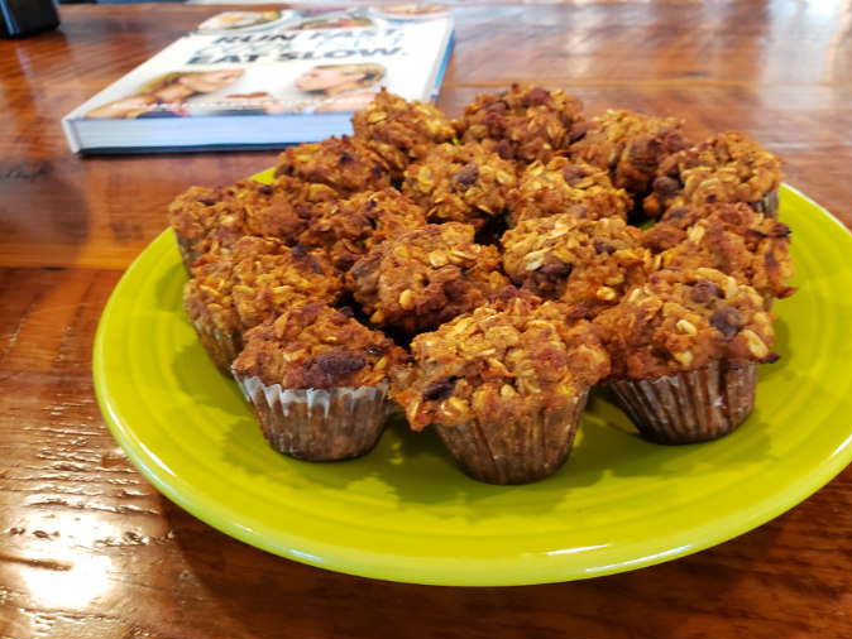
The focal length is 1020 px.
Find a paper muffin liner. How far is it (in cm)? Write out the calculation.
Position in the image: (515, 445)
Edge pixels: (453, 456), (577, 431)
Size in pixels = √((577 - 453)² + (456 - 431)²) = 126 px
Real size ≈ 3.7 cm
Distance from the camera = focal length × real size / size in pixels = 1020 × 3.7 / 126 = 30.0 cm
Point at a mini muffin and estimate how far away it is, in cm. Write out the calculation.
Position in the image: (503, 385)
Edge pixels: (412, 428), (599, 342)
Size in pixels = √((599 - 412)² + (428 - 342)²) = 206 px
Real size ≈ 5.9 cm
Distance from the camera = focal length × real size / size in pixels = 1020 × 5.9 / 206 = 29.2 cm
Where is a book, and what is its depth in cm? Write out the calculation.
Position in the image: (267, 81)
Edge pixels: (66, 126), (449, 35)
Size in pixels = √((449 - 66)² + (126 - 35)²) = 394 px
Real size ≈ 23.2 cm
Distance from the camera = focal length × real size / size in pixels = 1020 × 23.2 / 394 = 60.1 cm
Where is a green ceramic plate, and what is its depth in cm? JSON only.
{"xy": [511, 523], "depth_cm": 27.6}
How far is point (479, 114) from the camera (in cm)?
44.4
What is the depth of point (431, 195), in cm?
38.8
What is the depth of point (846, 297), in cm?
35.2
